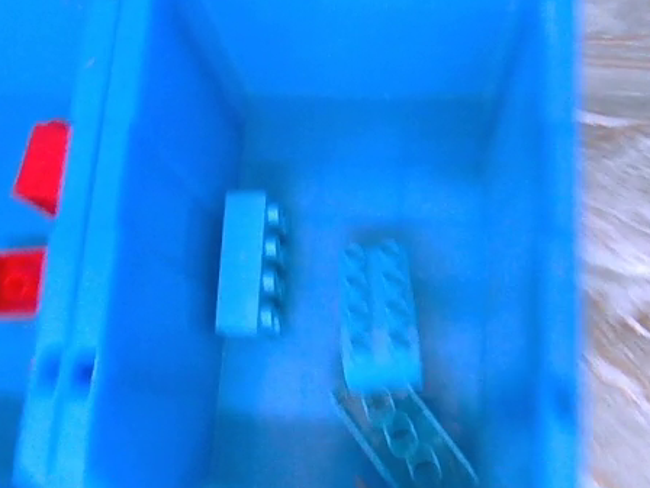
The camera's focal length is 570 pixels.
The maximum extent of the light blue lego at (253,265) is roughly 6.5 cm.
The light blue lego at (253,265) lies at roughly 25.2 cm from the camera.
